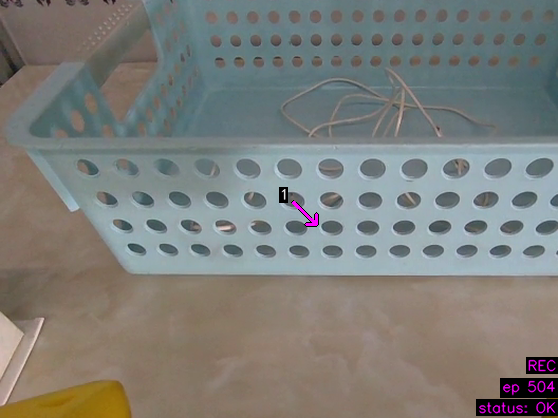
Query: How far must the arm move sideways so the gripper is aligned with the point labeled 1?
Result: The side offset from the fingertips to the point labeled 1 works out to 0.7 cm left.
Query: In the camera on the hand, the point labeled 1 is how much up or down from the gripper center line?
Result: In the end effector frame, the vertical misalignment between the approach axis and the point labeled 1 is 0.8 cm up.
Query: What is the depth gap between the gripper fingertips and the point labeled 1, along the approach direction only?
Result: Along where the gripper points, the separation between its tips and the point labeled 1 is 8.9 cm.
